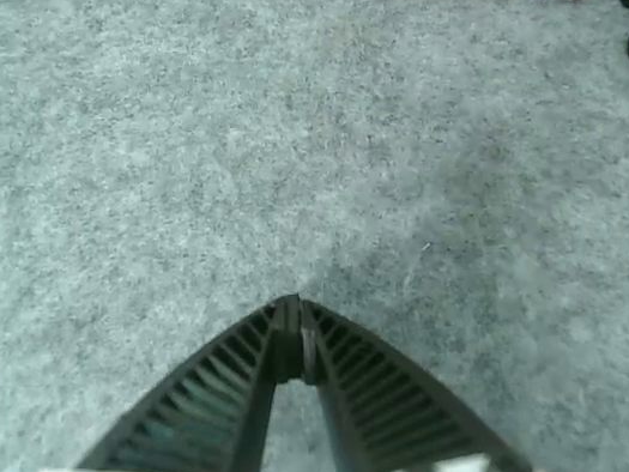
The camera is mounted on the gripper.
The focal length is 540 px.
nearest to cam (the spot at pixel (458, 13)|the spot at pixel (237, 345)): spot at pixel (237, 345)
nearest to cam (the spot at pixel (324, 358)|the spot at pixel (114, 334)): spot at pixel (324, 358)
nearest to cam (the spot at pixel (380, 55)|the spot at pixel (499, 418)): spot at pixel (499, 418)
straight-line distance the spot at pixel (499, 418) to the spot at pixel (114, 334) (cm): 11.6
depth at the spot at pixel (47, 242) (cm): 18.1
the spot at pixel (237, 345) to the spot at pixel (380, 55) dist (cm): 13.0
